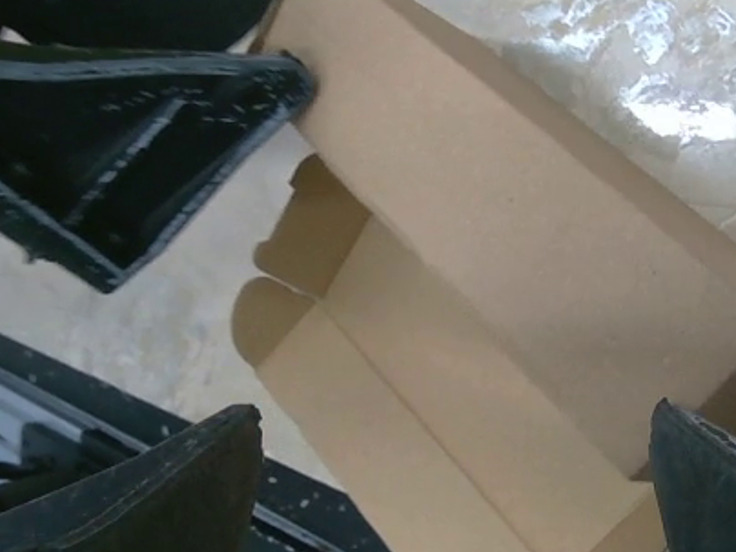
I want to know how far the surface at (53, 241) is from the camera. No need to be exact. approx. 21 cm
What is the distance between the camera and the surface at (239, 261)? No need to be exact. approx. 40 cm
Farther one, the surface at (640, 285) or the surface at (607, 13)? the surface at (607, 13)
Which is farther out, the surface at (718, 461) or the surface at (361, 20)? the surface at (361, 20)
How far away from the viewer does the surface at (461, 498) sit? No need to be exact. approx. 29 cm
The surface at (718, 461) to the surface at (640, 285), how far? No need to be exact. approx. 6 cm
